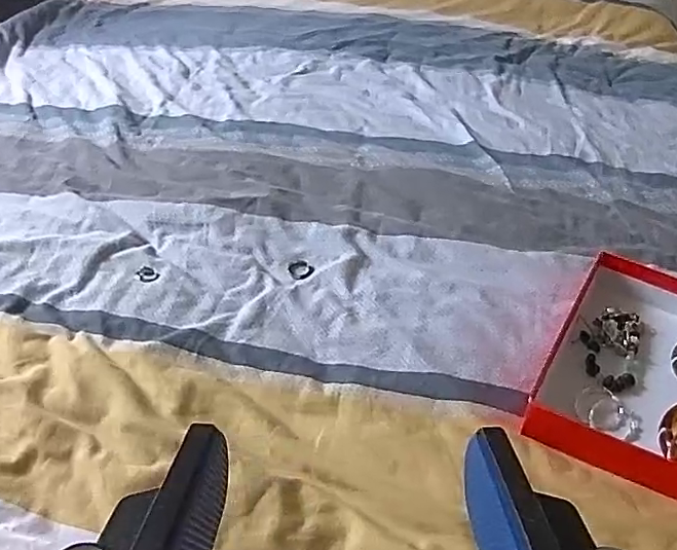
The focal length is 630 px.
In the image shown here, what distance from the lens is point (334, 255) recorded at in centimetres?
59.6

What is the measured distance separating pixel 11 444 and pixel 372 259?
1.167ft

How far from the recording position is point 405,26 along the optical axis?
4.287 feet

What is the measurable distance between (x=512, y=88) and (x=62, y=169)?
2.393 ft

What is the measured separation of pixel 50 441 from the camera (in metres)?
0.40

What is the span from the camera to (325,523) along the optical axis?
36.9cm

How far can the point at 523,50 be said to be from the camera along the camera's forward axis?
1.22m

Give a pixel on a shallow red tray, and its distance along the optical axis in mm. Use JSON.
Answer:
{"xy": [641, 464], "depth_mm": 379}

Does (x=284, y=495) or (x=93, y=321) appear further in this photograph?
(x=93, y=321)

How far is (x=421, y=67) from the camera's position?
1.09 m

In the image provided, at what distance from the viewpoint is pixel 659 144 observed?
880mm

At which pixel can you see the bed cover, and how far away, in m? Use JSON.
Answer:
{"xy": [333, 114], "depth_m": 0.899}

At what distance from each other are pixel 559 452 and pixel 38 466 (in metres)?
0.36

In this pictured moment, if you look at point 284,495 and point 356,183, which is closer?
point 284,495

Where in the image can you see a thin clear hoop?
(607, 407)

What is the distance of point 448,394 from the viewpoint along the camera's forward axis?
0.46 metres

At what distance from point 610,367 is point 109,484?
15.30 inches

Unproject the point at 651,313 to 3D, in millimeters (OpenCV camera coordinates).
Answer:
(286, 34, 529)

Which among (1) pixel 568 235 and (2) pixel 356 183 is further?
(2) pixel 356 183

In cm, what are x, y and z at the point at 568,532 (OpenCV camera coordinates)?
(3.2, 3.6, 8.0)
